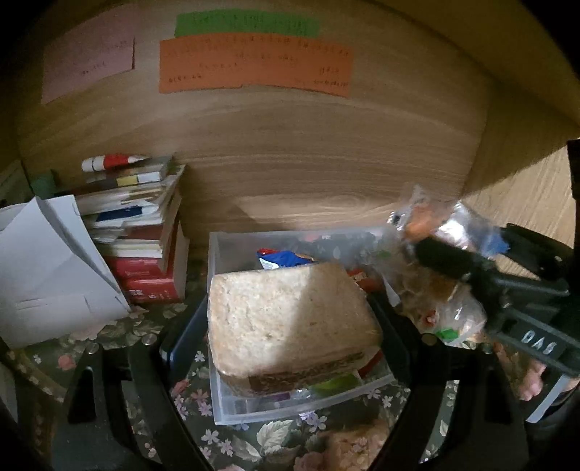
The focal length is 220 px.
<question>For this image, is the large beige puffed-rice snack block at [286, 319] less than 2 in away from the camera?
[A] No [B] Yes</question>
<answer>A</answer>
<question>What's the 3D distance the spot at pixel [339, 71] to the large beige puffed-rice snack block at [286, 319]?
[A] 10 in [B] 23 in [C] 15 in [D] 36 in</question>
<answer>A</answer>
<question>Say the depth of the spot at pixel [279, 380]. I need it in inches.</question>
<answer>3 in.</answer>
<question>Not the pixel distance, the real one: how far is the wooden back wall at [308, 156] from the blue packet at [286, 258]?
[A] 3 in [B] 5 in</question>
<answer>B</answer>
